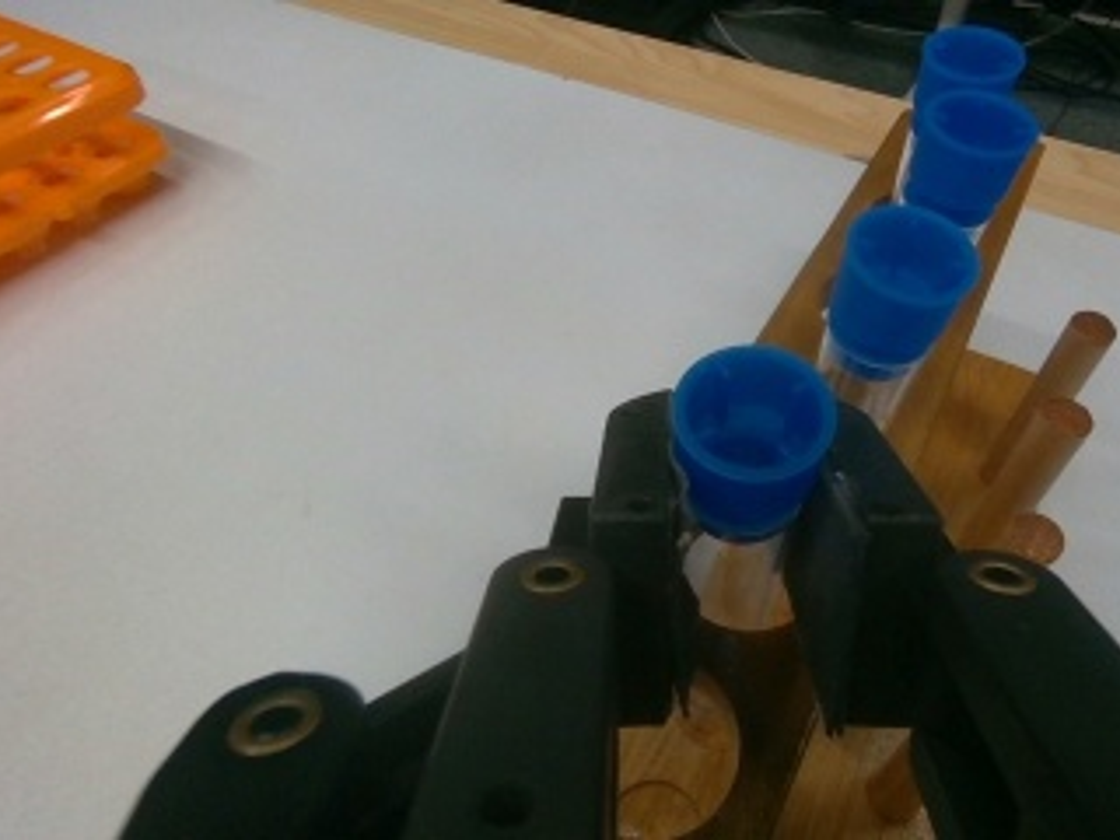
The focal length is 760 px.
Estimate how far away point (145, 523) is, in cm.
21.5
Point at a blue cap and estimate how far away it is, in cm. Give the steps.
Position in the image: (754, 397)
Edges: (754, 348), (754, 537)
Size in pixels = 537 - 348 = 189 px
Real size: about 2.2 cm
Distance from the camera = focal length * real size / size in pixels = 760 * 2.2 / 189 = 8.8 cm
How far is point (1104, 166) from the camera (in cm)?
35.9
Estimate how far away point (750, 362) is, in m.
0.09
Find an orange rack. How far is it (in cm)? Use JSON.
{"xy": [36, 148], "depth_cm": 26.8}
